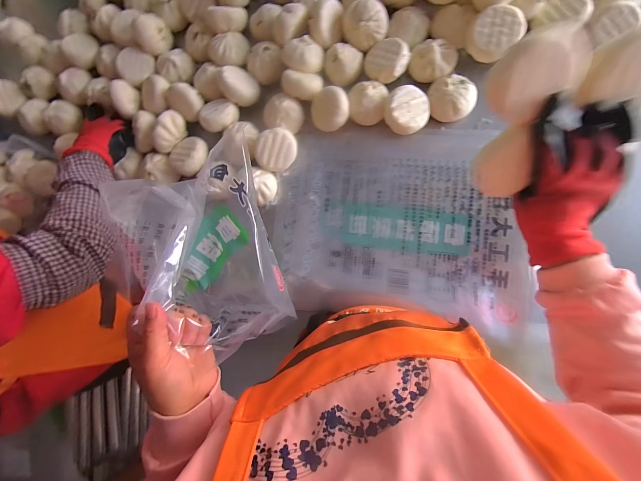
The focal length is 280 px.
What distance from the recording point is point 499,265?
47.4 cm

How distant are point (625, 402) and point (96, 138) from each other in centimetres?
83.9

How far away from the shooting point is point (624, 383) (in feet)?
0.84

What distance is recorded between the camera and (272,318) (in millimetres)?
375

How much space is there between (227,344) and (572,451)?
28.9 centimetres

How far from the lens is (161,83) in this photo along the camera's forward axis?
22.08 inches

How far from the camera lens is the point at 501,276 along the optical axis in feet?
1.54

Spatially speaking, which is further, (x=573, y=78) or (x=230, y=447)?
(x=573, y=78)

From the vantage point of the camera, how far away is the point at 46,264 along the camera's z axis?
381 millimetres

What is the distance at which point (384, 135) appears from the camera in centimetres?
52.3

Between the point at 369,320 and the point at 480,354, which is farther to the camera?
the point at 369,320

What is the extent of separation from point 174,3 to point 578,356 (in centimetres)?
87.6

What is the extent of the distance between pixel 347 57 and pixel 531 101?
33.5 cm

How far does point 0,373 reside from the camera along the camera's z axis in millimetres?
424

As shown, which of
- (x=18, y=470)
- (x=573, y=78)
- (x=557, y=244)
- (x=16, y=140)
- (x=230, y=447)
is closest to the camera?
(x=230, y=447)

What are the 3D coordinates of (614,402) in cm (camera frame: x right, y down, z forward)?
(26.6, 14.7, 25.7)

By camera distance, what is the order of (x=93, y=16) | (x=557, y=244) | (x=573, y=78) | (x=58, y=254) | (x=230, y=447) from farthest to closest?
(x=93, y=16), (x=58, y=254), (x=557, y=244), (x=573, y=78), (x=230, y=447)

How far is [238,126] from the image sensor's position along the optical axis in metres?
0.53

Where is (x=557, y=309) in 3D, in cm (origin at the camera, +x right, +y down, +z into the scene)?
(26.2, 7.6, 31.3)

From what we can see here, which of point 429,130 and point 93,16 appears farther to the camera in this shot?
point 93,16

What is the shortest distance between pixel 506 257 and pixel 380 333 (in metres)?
0.34

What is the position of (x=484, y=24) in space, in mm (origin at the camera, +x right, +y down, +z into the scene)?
(258, -339, 445)

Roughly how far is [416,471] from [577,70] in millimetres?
344
